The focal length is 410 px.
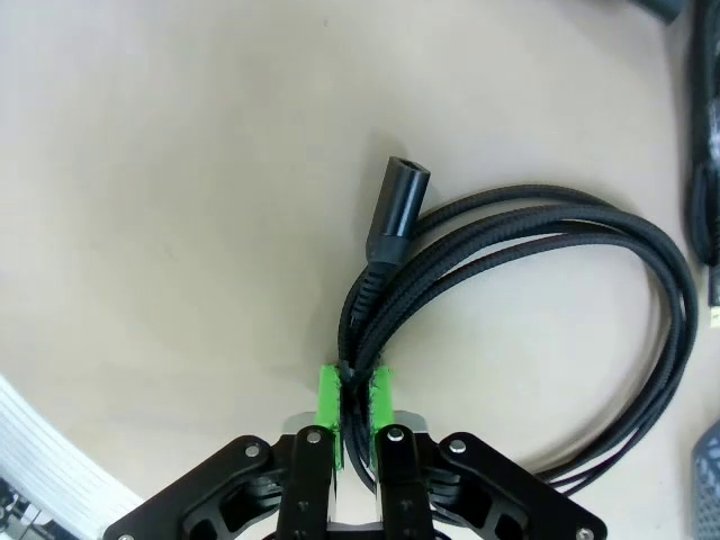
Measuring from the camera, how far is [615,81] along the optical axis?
113mm

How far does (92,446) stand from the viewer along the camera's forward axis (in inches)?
7.38

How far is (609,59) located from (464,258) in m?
0.092

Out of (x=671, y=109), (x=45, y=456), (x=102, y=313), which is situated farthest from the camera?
(x=45, y=456)

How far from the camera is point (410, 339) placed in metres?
0.154

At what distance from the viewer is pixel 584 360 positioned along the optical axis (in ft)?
0.527

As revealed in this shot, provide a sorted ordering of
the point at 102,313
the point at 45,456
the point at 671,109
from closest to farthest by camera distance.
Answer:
the point at 671,109
the point at 102,313
the point at 45,456

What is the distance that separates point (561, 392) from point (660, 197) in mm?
97

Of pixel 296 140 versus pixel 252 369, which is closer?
pixel 296 140

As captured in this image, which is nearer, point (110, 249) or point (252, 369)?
point (110, 249)

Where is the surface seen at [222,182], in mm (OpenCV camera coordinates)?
(-46, -32, 129)

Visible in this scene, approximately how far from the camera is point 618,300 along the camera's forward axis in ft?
0.487

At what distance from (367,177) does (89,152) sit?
0.104 m

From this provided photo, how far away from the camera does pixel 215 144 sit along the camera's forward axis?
12.4cm

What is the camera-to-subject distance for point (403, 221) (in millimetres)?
121

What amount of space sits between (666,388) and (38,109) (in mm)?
308

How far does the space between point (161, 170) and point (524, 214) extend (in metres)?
0.125

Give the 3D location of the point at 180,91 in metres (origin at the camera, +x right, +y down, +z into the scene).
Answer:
(-0.060, -0.062, 0.116)

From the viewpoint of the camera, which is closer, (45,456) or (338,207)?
(338,207)

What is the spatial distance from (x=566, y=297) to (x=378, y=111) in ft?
0.330

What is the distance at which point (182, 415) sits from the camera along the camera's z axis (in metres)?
0.173

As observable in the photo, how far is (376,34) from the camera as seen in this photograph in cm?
11.0

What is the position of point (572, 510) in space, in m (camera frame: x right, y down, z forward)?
(0.049, 0.053, 0.074)
